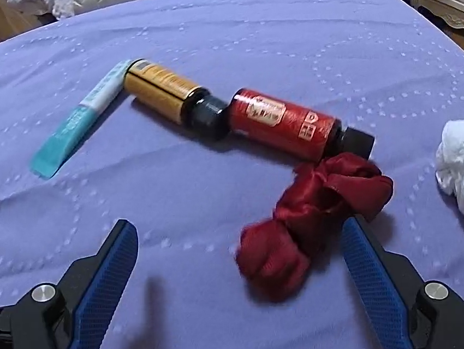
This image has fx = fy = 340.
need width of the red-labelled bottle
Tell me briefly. 0.023 metres
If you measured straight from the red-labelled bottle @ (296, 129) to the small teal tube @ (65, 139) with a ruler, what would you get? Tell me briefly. approx 0.128 metres
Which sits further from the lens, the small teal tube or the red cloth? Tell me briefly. The small teal tube, I'd say.
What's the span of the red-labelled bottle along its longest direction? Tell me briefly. It comes to about 0.070 metres.
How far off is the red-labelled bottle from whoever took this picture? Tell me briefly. Close to 0.152 metres.
